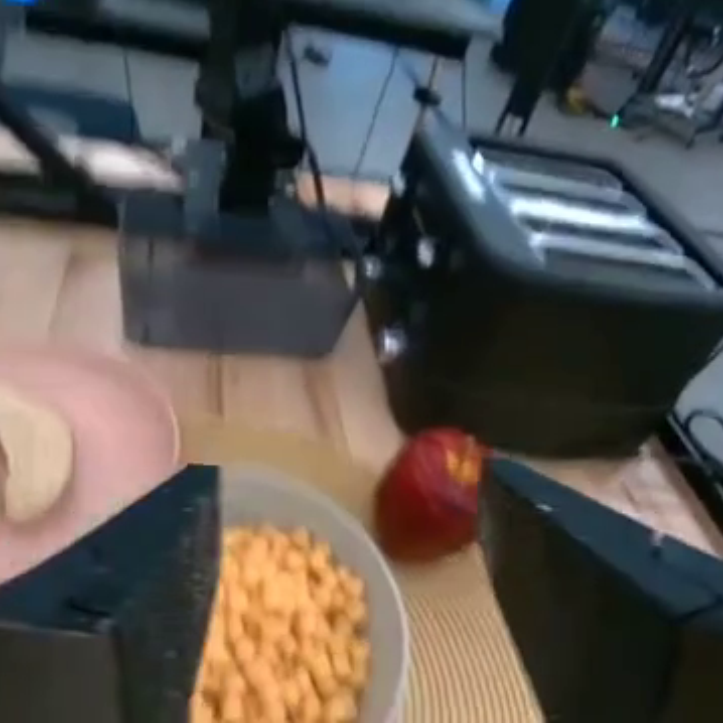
The separation between the fingertips and the apple measures 281 millimeters.
Measured against the claw, the black toaster lies right.
In the pointing direction, the distance still to close between the jaws and the black toaster is 321 millimeters.
